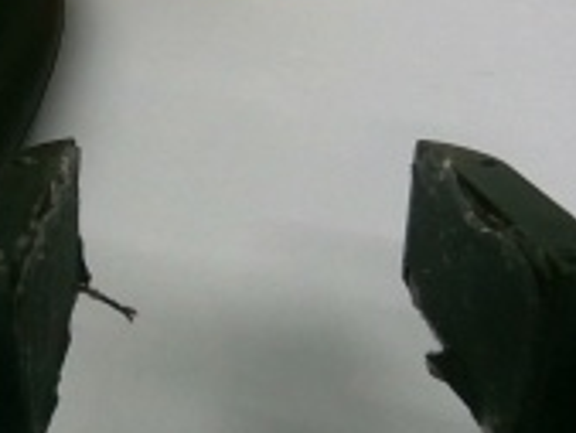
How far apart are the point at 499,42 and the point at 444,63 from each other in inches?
0.60

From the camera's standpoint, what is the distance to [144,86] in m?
0.18

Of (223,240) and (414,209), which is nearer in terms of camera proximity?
(414,209)

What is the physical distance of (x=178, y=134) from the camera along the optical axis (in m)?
0.17

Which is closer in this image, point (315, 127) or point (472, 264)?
point (472, 264)

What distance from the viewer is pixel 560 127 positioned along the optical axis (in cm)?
16.9

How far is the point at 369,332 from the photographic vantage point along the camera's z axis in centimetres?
14.2

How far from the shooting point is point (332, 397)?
0.14 metres

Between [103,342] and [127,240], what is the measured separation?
0.074 ft

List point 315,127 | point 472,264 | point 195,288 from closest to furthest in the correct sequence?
point 472,264 → point 195,288 → point 315,127

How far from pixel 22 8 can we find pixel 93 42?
0.076 ft

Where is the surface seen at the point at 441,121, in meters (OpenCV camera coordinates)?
(0.033, -0.022, 0.170)

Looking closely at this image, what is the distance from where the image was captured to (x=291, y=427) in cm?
13.3

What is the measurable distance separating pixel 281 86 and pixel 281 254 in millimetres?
46

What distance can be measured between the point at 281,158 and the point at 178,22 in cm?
5.3

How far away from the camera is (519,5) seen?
0.628 ft

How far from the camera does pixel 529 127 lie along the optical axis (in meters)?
0.17

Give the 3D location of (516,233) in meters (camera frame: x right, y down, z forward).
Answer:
(0.023, 0.001, 0.079)

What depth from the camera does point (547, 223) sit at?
0.265 feet

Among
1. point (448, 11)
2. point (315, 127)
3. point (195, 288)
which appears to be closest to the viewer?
point (195, 288)

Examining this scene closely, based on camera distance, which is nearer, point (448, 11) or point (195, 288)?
point (195, 288)

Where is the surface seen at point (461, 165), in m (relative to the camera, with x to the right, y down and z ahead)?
(0.021, -0.006, 0.094)
